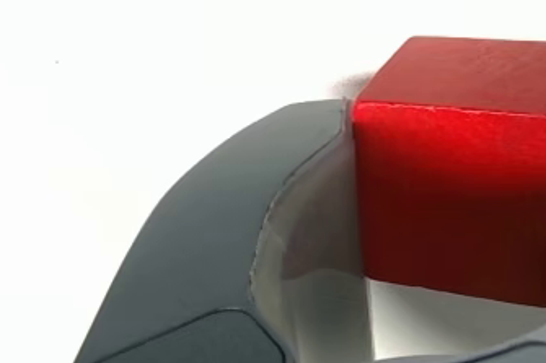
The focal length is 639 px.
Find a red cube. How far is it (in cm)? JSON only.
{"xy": [470, 187], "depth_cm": 11.1}
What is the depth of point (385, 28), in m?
0.146
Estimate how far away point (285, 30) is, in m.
0.155
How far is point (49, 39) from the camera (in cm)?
18.0
